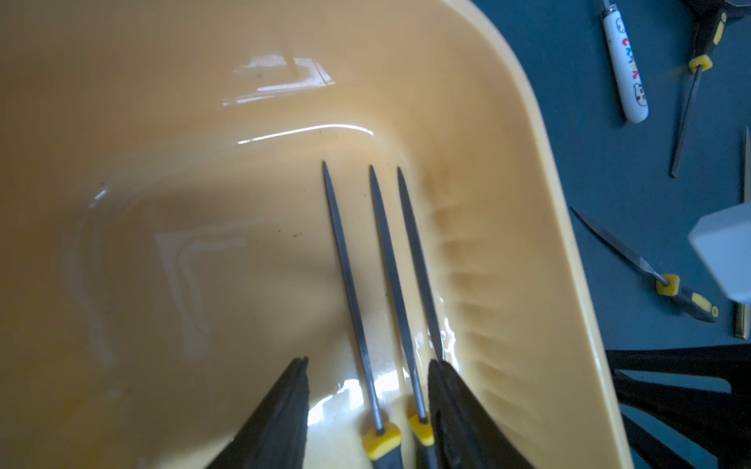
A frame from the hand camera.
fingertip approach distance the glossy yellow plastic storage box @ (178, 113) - 42 mm
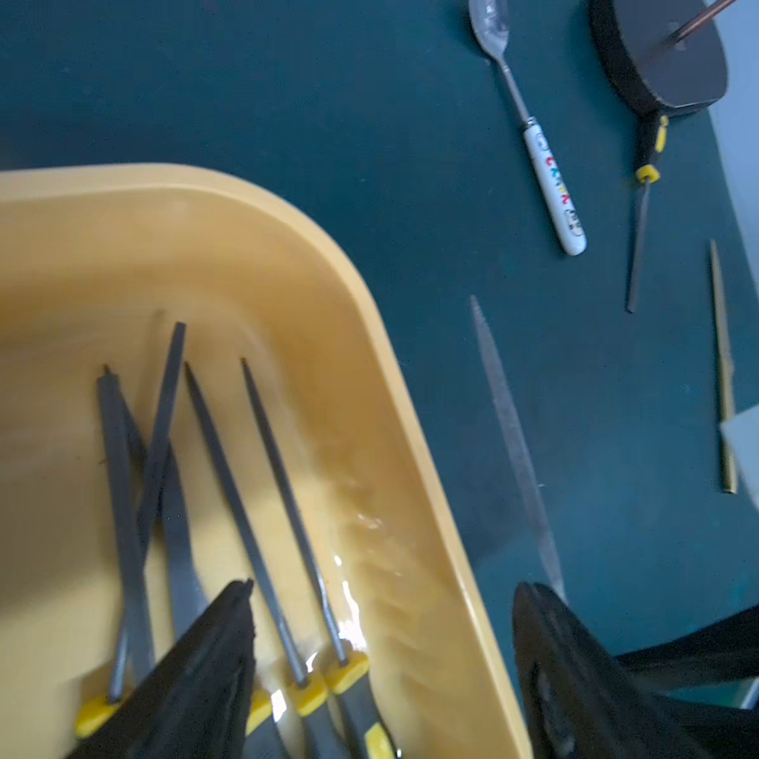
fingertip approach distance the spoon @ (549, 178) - 232 mm
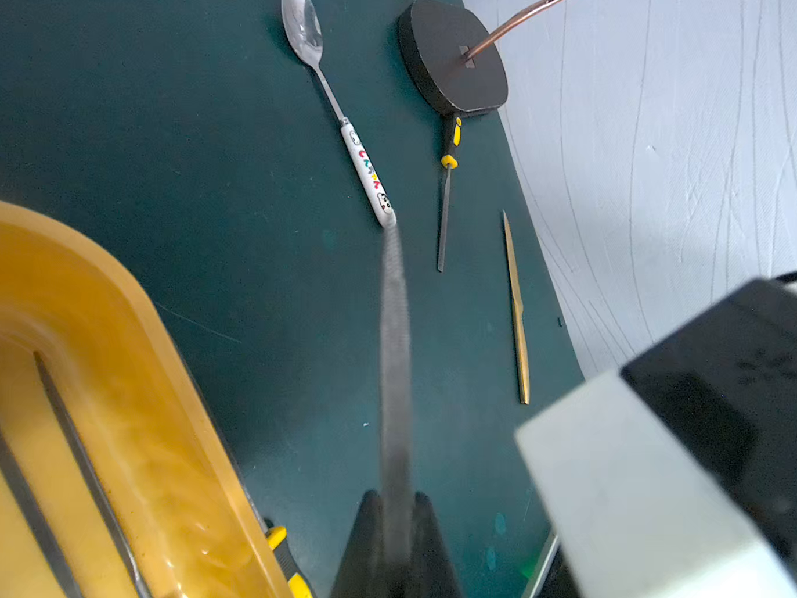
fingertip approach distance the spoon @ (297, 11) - 277 mm
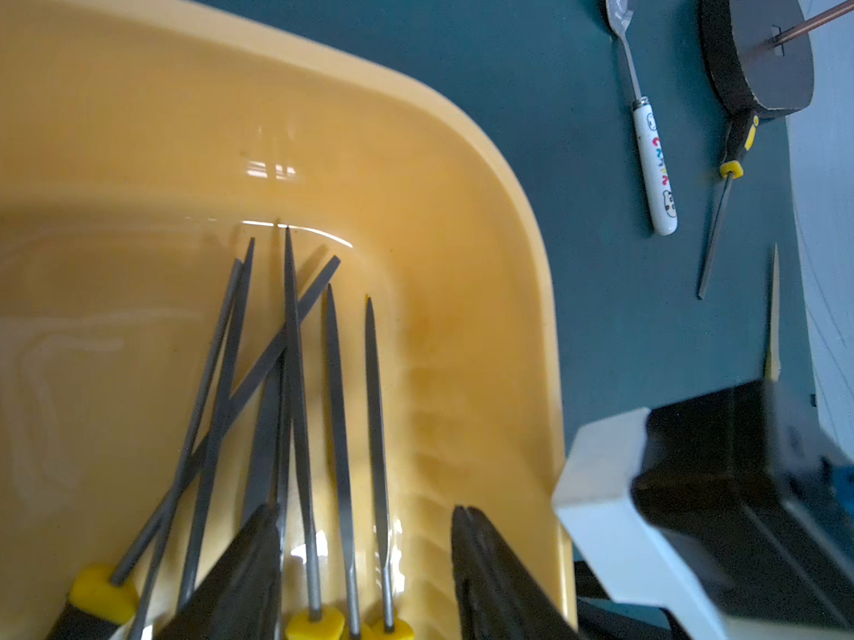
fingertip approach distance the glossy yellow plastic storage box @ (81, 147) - 31 mm
